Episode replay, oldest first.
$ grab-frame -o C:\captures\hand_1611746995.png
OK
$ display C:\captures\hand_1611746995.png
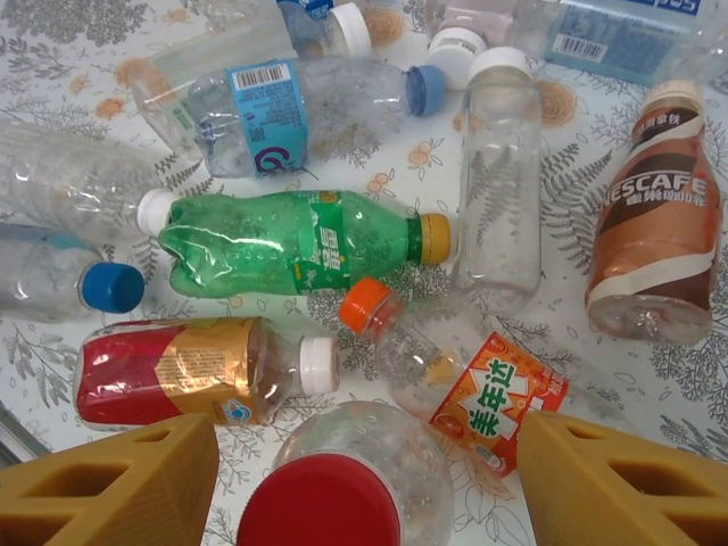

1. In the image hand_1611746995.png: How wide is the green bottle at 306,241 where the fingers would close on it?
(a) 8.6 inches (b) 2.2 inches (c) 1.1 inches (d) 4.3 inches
(b)
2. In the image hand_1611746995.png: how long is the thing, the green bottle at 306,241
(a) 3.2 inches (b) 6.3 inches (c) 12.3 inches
(b)
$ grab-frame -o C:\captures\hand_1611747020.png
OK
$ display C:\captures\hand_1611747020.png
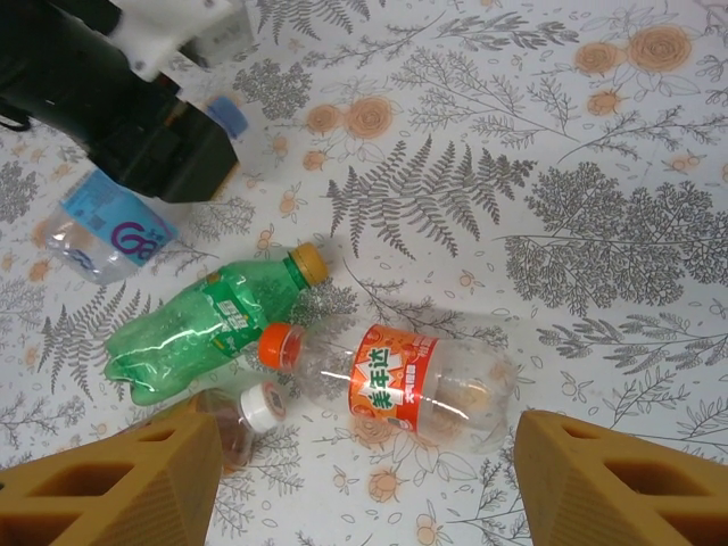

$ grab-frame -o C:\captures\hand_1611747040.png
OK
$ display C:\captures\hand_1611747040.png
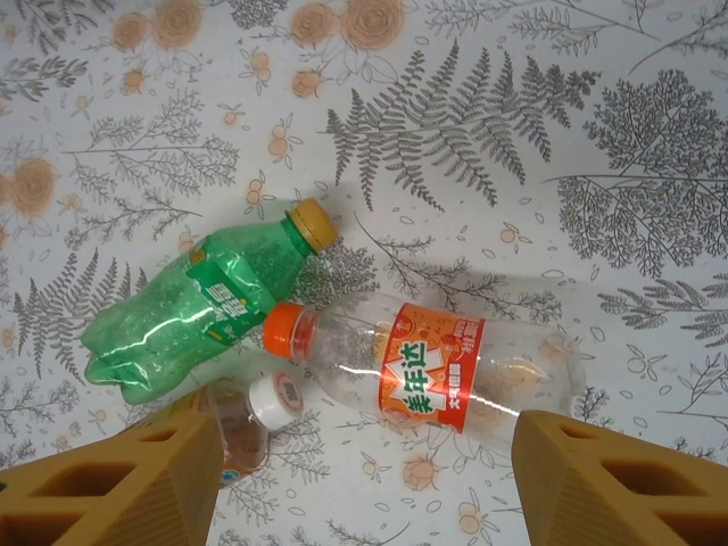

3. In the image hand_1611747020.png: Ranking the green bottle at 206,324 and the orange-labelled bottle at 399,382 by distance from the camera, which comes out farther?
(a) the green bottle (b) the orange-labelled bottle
(a)
